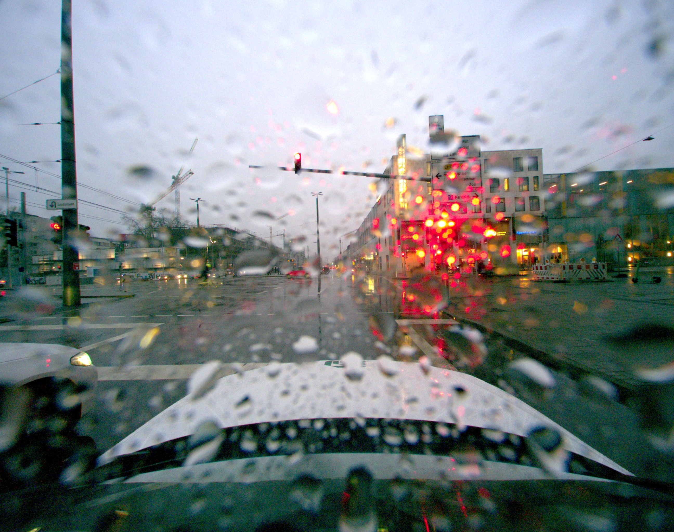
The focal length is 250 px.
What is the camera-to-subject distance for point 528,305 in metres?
8.01

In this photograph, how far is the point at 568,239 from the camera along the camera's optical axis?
1679cm

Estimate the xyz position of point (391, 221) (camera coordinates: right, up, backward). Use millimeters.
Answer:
(9499, 8188, -48295)

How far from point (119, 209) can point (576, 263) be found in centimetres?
2396

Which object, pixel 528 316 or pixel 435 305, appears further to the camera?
pixel 435 305

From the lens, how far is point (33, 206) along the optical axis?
381 inches

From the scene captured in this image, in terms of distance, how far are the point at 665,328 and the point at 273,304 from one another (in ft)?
33.9

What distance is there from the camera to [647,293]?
28.5 ft

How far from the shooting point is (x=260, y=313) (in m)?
7.94

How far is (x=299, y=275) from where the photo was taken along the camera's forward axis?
3327 cm

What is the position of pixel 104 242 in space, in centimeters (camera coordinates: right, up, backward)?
(-1012, 92, -1078)

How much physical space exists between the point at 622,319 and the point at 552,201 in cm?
5492

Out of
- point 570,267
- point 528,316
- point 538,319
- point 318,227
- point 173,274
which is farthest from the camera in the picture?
point 173,274

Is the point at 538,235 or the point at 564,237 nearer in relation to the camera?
the point at 564,237

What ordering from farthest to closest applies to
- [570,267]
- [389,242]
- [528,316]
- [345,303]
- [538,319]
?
[389,242] → [570,267] → [345,303] → [528,316] → [538,319]

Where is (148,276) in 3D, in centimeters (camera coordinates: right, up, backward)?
(-4966, -292, -6469)

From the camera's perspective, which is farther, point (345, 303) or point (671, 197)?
point (671, 197)

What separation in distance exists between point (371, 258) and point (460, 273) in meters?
30.3

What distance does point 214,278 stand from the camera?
1786cm

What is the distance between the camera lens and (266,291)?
49.6 ft

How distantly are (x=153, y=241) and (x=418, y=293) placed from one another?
9065 cm

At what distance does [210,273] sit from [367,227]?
138 feet

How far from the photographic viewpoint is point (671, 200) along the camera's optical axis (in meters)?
46.6
